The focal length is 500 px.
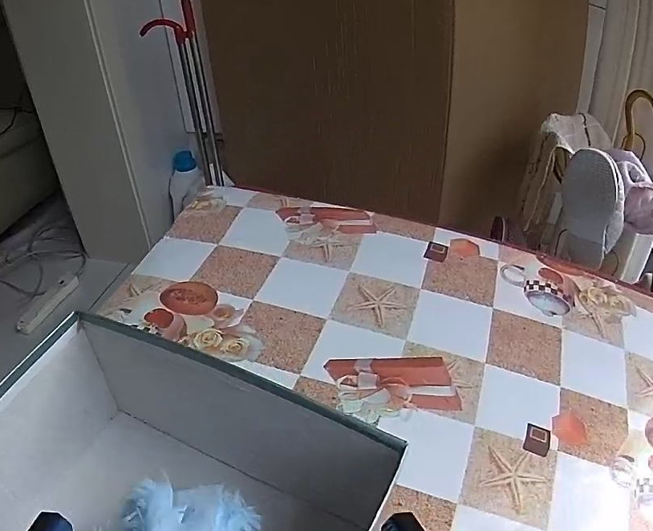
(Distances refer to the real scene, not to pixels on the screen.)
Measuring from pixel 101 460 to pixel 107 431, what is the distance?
24 mm

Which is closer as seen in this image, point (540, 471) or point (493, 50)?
point (540, 471)

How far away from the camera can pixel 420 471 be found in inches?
11.58

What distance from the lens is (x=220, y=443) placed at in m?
0.278

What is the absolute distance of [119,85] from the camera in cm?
106.4

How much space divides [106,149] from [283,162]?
444 millimetres

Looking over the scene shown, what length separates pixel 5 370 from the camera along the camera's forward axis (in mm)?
1037

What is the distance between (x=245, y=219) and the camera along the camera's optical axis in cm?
50.7

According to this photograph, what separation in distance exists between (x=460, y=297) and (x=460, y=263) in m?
0.044

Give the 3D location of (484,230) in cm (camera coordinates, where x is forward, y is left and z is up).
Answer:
(112.4, -37.1, 9.5)

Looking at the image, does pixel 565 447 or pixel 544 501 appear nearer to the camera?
pixel 544 501

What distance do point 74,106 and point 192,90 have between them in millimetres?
315

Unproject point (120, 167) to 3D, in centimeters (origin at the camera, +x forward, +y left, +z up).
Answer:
(117.7, 50.5, 26.9)

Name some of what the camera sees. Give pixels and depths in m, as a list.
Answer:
- checkered table (462,337): 0.391 m

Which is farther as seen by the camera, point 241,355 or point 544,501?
point 241,355

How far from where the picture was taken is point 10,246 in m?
1.423

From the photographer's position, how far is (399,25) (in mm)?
873

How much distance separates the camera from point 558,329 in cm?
40.0
